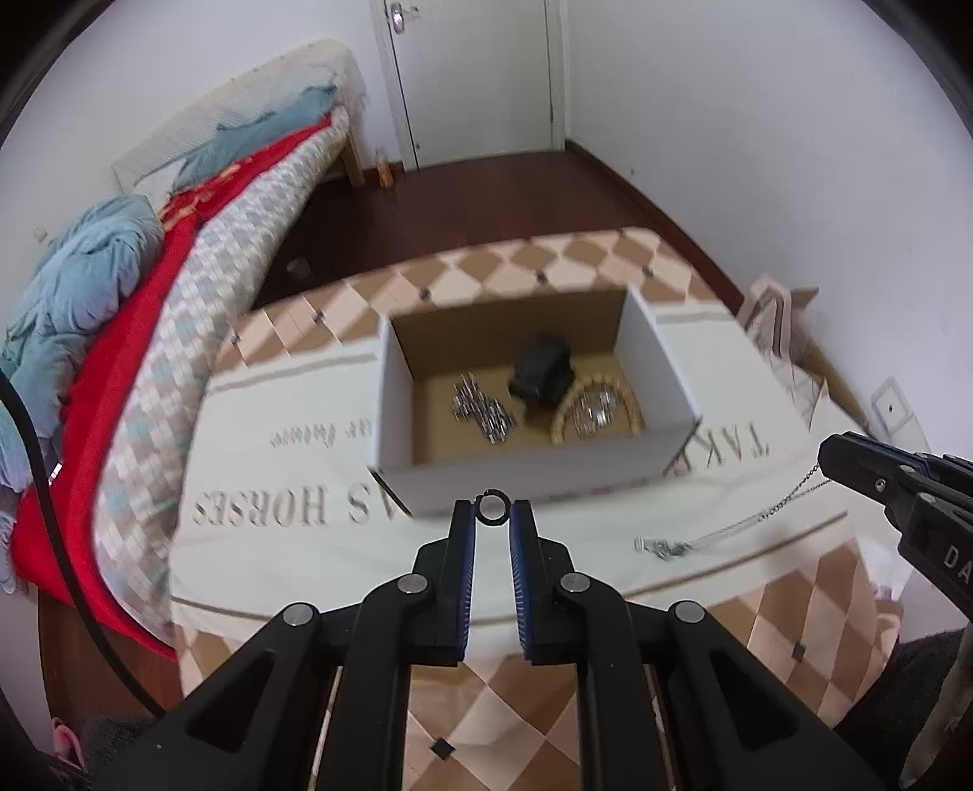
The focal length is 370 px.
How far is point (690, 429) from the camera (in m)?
0.186
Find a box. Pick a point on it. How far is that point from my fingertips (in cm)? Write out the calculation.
Where the fingertips would meet: pixel (488, 510), depth ≈ 13.1 cm
Box: pixel (427, 435), depth ≈ 27.3 cm
Ahead = object depth - fingertip depth = 27.3 - 13.1 = 14.2 cm
Right of the fingertips ≈ -4.5 cm
Down from the fingertips ≈ -1.9 cm
Total distance = √(ahead² + right² + down²) = √(14.2² + (-4.5)² + (-1.9)²) = 15.0 cm
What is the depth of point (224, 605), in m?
0.203
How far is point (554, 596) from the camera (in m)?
0.078
